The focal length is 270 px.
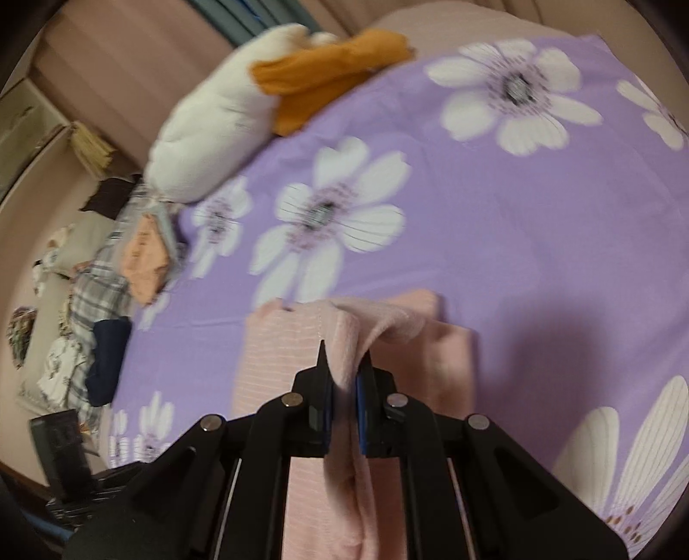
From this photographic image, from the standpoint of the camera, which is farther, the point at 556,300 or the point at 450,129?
the point at 450,129

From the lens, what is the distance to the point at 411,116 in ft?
0.957

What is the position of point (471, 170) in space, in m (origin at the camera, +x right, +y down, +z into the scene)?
(0.128, -0.112, 0.230)

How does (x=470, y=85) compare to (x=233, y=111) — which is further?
(x=233, y=111)

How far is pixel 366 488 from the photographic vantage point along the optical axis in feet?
0.260

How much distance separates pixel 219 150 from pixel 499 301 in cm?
47.3

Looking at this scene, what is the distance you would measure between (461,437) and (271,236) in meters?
0.360

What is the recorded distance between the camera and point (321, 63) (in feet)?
0.956

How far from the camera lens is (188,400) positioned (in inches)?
11.98

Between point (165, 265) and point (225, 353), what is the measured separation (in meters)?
0.401

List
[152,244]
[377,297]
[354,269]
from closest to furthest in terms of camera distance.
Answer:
1. [377,297]
2. [354,269]
3. [152,244]

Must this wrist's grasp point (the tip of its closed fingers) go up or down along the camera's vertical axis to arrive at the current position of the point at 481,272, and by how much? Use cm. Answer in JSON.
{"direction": "up", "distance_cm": 4.3}

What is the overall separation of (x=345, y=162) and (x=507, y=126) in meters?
0.226

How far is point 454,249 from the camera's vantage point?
202 millimetres

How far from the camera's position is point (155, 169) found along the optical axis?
439 millimetres

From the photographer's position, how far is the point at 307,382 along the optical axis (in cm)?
8.6

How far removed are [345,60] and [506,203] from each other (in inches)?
12.82

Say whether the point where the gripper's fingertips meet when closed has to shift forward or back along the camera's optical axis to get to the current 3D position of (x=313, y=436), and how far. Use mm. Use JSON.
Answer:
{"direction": "back", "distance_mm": 62}

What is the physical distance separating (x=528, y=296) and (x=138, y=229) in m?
0.812

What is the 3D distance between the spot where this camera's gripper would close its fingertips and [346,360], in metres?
0.034

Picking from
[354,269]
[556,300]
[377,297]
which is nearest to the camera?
[556,300]

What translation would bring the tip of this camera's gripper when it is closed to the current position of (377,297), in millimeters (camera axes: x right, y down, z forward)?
(26, -23, 92)

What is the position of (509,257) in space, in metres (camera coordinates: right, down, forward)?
(0.123, -0.018, 0.170)

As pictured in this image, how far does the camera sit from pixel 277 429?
6.2 centimetres

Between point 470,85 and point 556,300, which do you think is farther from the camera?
point 470,85

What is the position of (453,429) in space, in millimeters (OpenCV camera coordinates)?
(33, 45, 66)

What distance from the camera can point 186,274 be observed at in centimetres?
52.6
